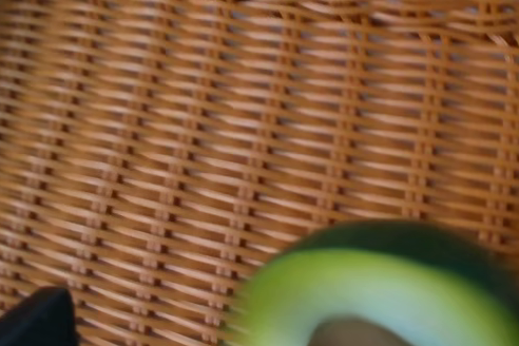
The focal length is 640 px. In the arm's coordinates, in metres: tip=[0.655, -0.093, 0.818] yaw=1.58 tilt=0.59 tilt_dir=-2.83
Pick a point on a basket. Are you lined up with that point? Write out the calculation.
Basket: pixel (214, 73)
Where the gripper would land: (359, 275)
Offset right in the image ≈ -0.052 m
Offset up in the image ≈ 0.073 m
Image right, in the arm's axes = (cos(yaw), sin(yaw)) = (cos(1.58), sin(1.58)) = (-0.009, 1.000)
Image up, in the arm's axes = (-sin(yaw), cos(yaw)) = (-1.000, -0.009)
Move = offset right · image right + offset up · image up = -0.052 · (-0.009, 1.000) + 0.073 · (-1.000, -0.009) = (-0.073, -0.053) m
Goal = tip + move = (0.655, -0.093) + (-0.073, -0.053) = (0.582, -0.146) m
Length of the move = √((-0.073)² + (-0.053)²) = 0.090 m
Lined up (within 0.02 m)? 0.090 ≥ 0.02, so no
